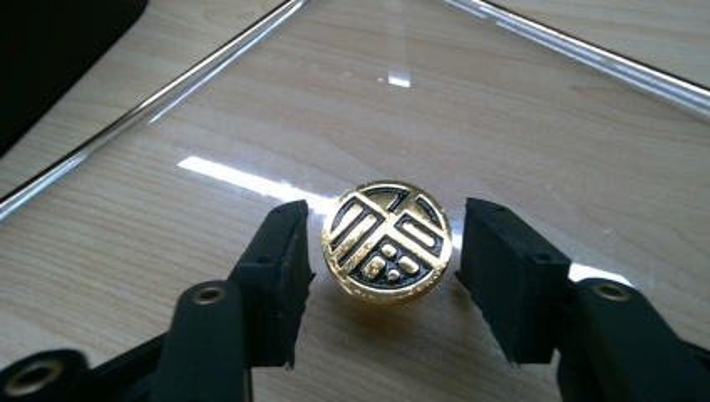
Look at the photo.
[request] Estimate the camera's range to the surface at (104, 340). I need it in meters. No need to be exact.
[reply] 0.11
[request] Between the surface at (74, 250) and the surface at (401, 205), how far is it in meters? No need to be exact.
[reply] 0.12
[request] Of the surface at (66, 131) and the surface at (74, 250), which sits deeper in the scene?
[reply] surface at (66, 131)
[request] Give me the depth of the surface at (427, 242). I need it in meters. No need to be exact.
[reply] 0.09
